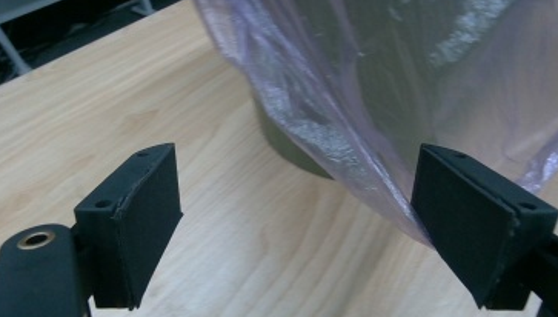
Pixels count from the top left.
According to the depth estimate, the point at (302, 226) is 208 millimetres from the camera.
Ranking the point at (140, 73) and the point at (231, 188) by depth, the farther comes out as the point at (140, 73).
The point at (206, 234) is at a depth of 209 millimetres.
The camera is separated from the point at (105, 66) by 358 millimetres.
